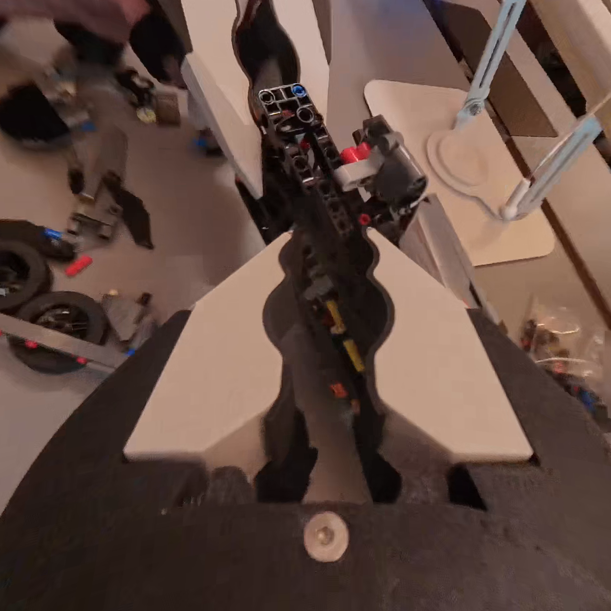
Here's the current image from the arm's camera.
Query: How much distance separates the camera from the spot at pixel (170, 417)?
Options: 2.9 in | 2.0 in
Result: 2.9 in
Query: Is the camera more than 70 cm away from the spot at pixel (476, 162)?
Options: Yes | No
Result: No
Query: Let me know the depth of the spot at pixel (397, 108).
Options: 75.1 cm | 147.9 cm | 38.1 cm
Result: 38.1 cm
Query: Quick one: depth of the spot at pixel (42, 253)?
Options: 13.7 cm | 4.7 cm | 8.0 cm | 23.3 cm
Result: 23.3 cm
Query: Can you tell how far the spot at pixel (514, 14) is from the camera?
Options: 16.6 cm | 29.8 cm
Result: 29.8 cm
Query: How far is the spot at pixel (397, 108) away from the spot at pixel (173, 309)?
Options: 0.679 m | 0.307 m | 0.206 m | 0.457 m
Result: 0.307 m
